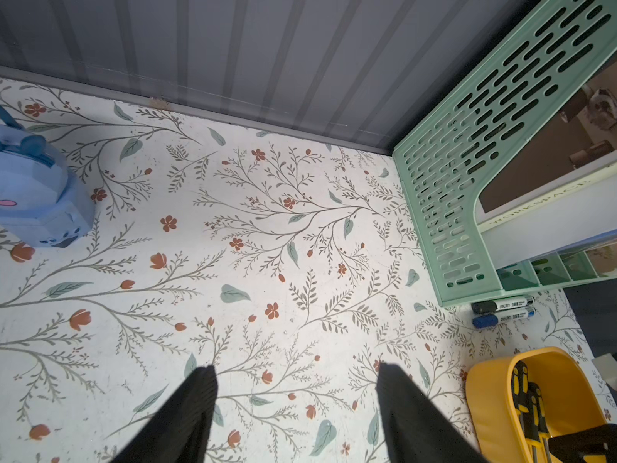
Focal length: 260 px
### Does reaching the blue animal-shaped gadget mean moving the hand left or right?
left

### 20 cm forward along the gripper axis — would that still leave it short of the blue animal-shaped gadget?
no

### Please give the horizontal and the vertical move that line up the jaws with the mint-green slotted plastic book organiser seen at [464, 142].
right 22.5 cm, up 3.2 cm

### How far forward of the tool tip is the mint-green slotted plastic book organiser, along the tool axis?
28.9 cm

